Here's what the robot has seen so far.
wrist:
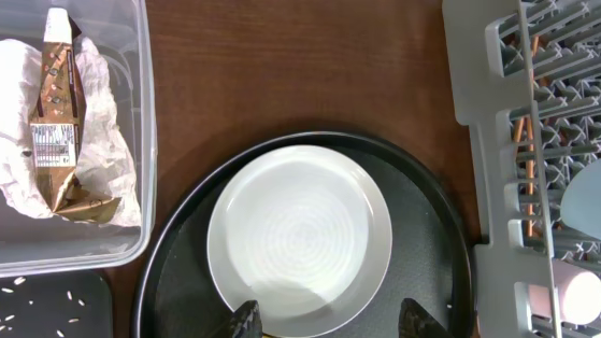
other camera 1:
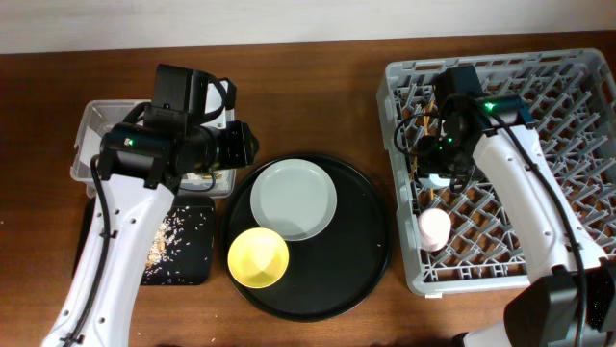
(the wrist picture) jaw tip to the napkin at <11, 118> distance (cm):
28
